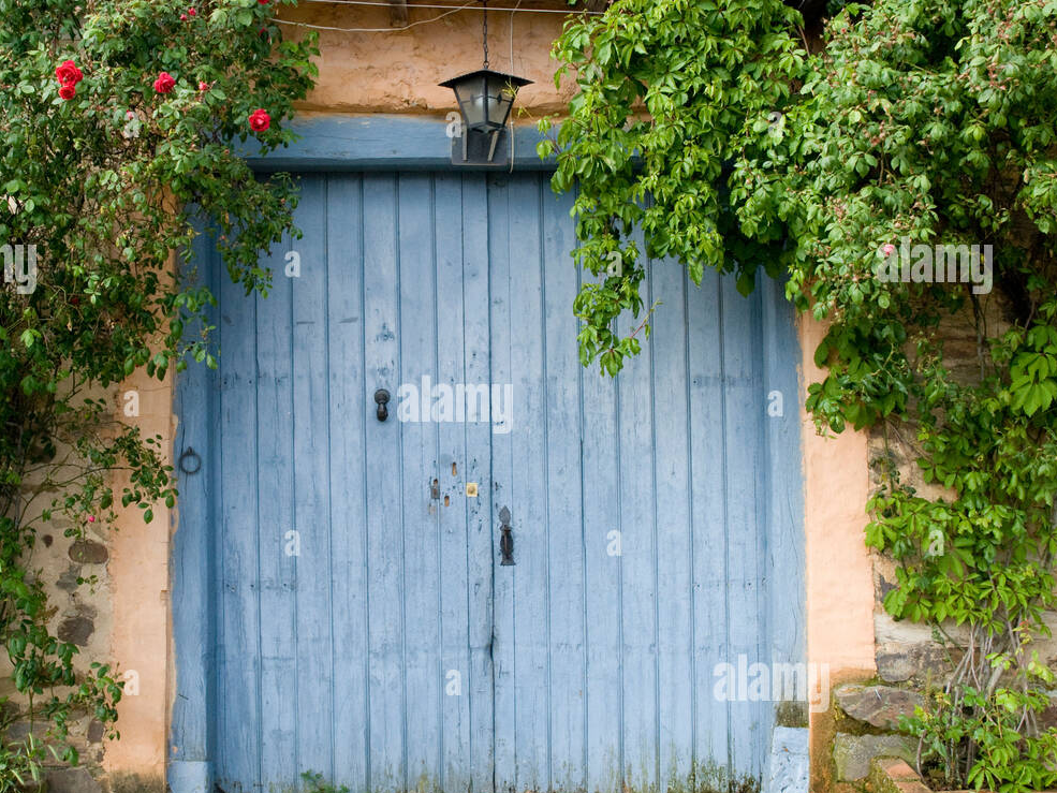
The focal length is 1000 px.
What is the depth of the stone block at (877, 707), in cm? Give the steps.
Edges: (834, 691), (920, 703)
Actual size ≈ 30.5 cm
Apparent size = √((920 - 834)² + (703 - 691)²) = 87 px
Depth = focal length · actual size / apparent size = 1000 · 30.5 / 87 = 350.6 cm
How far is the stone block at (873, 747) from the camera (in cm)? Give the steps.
Edges: (833, 756), (914, 758)
Actual size ≈ 28.4 cm
Apparent size = √((914 - 833)² + (758 - 756)²) = 81 px
Depth = focal length · actual size / apparent size = 1000 · 28.4 / 81 = 350.6 cm
